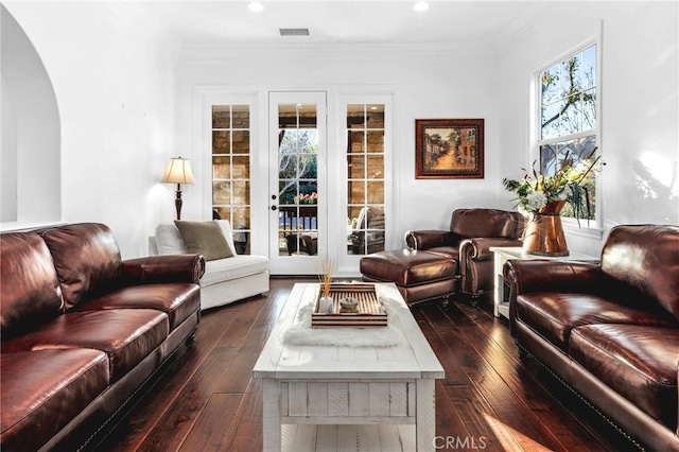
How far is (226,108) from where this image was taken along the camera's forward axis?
546 cm

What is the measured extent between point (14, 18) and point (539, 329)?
3566mm

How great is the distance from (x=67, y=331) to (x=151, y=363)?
0.44 m

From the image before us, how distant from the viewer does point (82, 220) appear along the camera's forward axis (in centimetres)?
335

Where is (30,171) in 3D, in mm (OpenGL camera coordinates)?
(-2195, 388, -3094)

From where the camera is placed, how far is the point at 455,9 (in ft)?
14.0

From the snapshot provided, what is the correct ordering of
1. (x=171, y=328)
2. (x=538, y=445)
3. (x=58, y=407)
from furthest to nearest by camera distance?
1. (x=171, y=328)
2. (x=538, y=445)
3. (x=58, y=407)

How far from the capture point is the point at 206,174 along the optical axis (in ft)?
17.9

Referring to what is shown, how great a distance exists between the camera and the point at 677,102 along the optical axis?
2617 millimetres

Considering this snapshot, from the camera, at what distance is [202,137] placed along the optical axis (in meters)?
5.43

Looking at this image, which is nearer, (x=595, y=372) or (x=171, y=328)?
(x=595, y=372)

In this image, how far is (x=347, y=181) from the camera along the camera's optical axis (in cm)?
549

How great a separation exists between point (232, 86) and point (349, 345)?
4.40m

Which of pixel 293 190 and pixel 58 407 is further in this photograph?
pixel 293 190

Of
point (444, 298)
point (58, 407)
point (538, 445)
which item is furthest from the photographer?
point (444, 298)

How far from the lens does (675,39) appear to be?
2635mm

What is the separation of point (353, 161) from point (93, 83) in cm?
296

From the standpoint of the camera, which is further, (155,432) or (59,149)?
(59,149)

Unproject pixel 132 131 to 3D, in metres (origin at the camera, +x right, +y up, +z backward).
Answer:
(-1.96, 0.90, -4.13)

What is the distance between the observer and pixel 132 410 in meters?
2.08

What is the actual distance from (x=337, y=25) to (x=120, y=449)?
169 inches

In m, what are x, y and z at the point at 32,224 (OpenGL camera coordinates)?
(-2.03, 0.01, -2.88)

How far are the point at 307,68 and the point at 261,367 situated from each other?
4505mm
